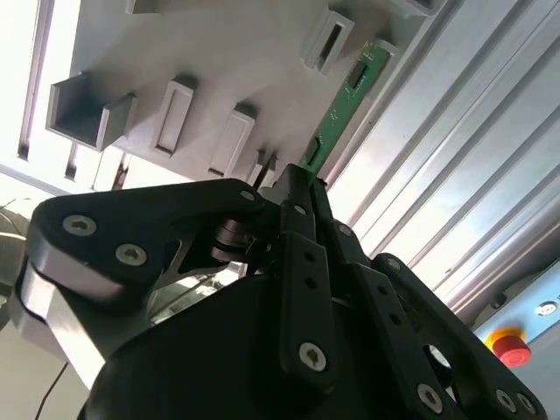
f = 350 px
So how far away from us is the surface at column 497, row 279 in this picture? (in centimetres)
34.3 cm
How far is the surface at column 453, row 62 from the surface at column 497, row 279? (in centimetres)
22.3 cm
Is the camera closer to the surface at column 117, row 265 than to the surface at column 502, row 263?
yes
